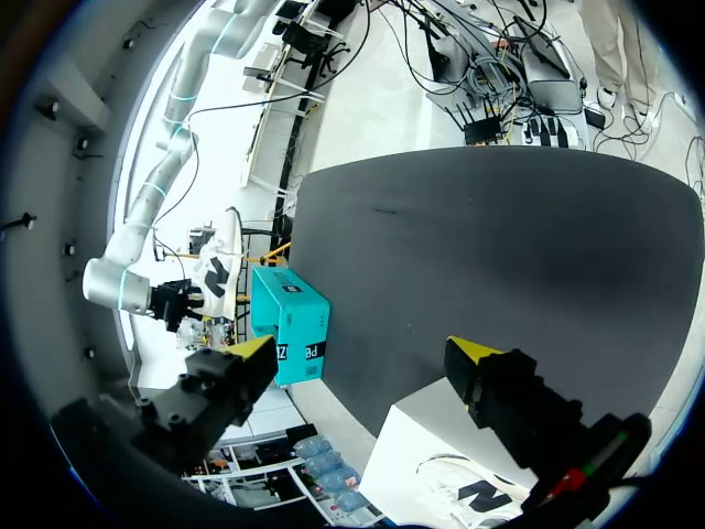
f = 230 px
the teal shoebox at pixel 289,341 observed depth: 2.0 feet
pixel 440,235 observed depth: 1.3 feet
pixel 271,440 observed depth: 7.0 feet
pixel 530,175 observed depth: 0.9 feet
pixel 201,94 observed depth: 6.9 feet
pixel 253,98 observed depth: 8.6 feet
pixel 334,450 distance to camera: 6.6 feet
